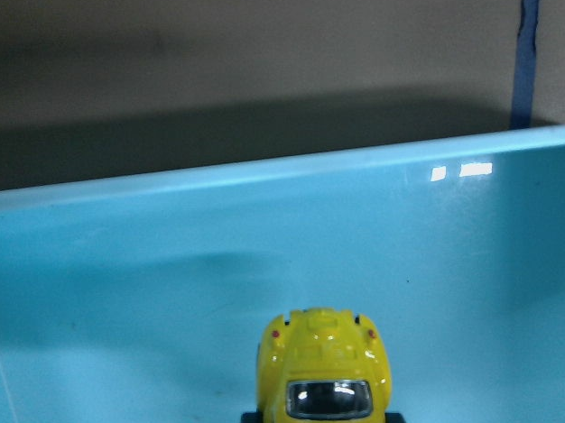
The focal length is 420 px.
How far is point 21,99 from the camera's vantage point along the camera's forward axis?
0.19 m

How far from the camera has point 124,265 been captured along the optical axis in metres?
0.20

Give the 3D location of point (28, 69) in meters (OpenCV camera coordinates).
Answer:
(-0.112, -0.063, 0.184)

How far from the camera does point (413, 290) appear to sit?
0.21 metres

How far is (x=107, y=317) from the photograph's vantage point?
0.686 ft

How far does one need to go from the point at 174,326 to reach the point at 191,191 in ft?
0.23

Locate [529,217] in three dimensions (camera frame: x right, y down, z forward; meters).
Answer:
(0.124, 0.003, 0.209)

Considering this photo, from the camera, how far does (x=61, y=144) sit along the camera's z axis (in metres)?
0.19

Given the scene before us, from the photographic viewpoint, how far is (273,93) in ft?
0.63

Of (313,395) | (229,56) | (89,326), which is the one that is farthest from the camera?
(89,326)

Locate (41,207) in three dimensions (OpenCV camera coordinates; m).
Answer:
(-0.113, -0.002, 0.196)

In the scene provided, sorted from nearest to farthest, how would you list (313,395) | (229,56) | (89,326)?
(313,395) → (229,56) → (89,326)

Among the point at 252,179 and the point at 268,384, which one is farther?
the point at 252,179

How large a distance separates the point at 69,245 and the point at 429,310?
0.599 feet

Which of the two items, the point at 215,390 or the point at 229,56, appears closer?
the point at 229,56

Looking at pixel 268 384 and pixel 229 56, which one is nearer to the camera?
pixel 268 384

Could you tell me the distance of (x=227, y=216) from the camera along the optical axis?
201mm

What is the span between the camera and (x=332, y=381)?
122 millimetres

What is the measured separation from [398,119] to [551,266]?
11.3 centimetres

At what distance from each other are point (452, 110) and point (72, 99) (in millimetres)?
175

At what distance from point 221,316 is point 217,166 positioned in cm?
7.6

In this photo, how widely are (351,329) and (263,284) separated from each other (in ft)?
0.27

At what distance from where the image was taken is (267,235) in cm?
20.4
